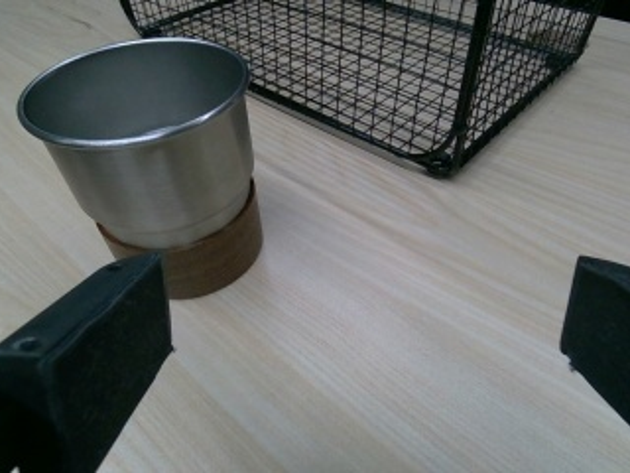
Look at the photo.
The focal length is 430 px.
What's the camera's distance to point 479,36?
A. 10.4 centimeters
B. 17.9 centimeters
B.
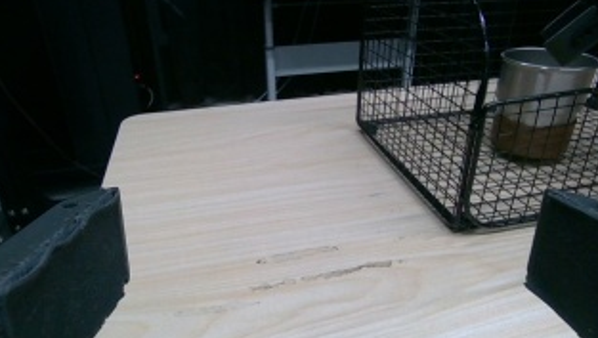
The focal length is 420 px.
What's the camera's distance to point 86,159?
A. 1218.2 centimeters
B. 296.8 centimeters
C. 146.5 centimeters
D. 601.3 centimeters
C.
